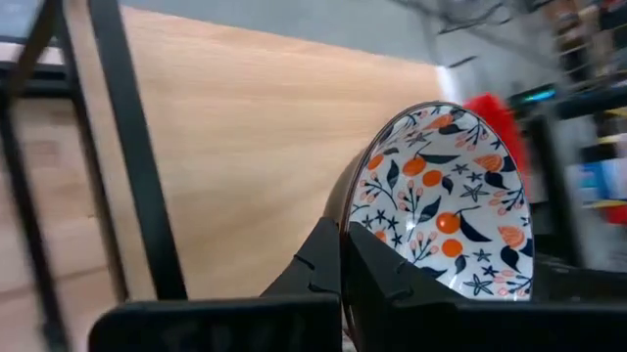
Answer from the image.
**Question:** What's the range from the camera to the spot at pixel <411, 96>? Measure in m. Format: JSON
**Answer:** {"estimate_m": 0.327}

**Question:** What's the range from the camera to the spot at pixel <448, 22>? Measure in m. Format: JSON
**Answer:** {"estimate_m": 2.999}

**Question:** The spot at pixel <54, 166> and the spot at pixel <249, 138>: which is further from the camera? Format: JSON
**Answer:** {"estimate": "spot at pixel <54, 166>"}

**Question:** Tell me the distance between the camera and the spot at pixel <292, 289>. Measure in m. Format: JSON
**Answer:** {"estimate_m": 0.061}

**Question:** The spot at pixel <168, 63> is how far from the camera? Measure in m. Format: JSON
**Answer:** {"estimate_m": 0.160}

